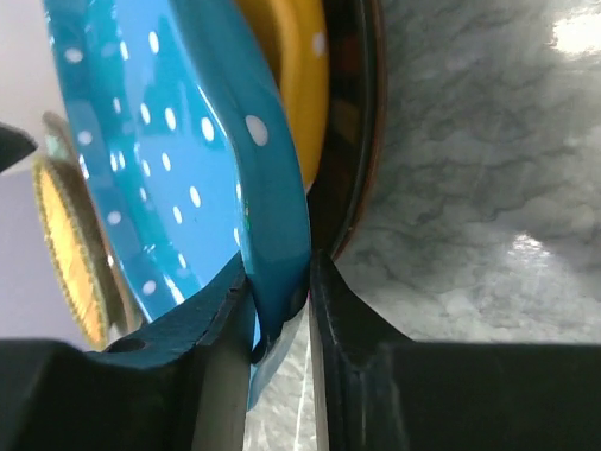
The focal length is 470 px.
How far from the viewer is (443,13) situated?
0.469 ft

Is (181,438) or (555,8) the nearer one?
(181,438)

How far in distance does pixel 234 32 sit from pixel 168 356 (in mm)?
81

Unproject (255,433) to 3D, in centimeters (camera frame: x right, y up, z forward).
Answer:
(-3.4, -16.0, 36.7)

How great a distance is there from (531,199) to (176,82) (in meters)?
0.138

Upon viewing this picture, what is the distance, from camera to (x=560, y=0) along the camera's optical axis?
0.116 meters

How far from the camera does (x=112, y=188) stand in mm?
252

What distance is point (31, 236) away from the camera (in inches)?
30.71

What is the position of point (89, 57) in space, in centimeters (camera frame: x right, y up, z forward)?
(-10.6, 8.4, 22.8)

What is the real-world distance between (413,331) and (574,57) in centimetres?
11.8

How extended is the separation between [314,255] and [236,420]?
0.174ft

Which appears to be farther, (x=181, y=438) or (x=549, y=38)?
(x=549, y=38)

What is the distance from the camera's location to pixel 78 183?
35.0 centimetres

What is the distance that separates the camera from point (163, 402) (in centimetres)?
5.1

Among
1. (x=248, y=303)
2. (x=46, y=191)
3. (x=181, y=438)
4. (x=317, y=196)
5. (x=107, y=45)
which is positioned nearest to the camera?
(x=181, y=438)

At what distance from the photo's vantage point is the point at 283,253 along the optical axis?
122 mm

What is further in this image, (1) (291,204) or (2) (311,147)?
(2) (311,147)

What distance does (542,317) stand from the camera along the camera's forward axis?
0.481 feet

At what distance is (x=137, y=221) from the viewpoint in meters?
0.251

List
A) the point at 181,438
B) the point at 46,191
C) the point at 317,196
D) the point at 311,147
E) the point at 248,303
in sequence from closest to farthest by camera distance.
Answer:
the point at 181,438 < the point at 248,303 < the point at 311,147 < the point at 317,196 < the point at 46,191

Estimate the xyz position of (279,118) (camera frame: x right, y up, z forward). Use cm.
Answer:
(-0.5, 2.7, 11.5)

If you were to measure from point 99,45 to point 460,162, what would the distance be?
0.177 meters

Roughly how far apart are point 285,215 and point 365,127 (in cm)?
3.7
